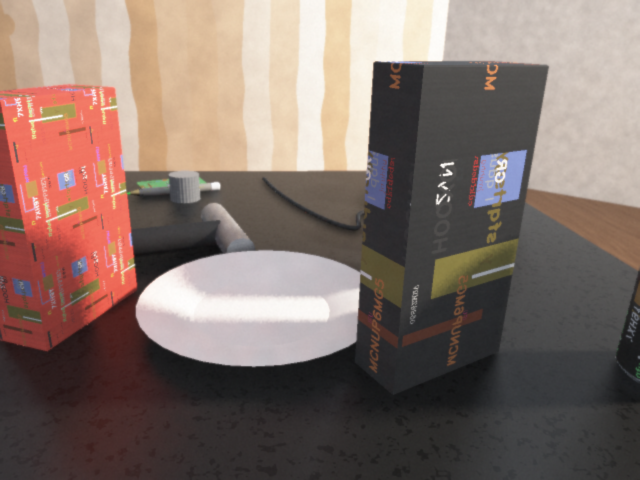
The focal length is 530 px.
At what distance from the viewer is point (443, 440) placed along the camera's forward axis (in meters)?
0.274

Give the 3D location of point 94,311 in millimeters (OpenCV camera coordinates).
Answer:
(-161, 51, 376)

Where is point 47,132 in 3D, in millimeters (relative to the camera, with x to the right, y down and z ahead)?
(-163, -64, 315)

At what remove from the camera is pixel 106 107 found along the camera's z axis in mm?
360

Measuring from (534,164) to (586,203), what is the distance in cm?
40.9

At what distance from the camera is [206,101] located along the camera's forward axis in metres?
0.983

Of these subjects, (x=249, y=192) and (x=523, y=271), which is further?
(x=249, y=192)

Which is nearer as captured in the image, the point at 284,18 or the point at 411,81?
the point at 411,81

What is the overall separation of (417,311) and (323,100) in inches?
30.67

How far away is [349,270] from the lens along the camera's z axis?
1.424 feet

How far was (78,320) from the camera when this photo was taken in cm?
36.2

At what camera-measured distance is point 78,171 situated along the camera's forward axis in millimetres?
343

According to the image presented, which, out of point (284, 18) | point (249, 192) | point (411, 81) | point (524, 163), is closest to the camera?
point (411, 81)

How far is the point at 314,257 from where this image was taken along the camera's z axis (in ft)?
1.500

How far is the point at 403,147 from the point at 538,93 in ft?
0.296

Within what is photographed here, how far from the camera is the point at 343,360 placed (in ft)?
1.114

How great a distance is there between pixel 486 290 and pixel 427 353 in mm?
54
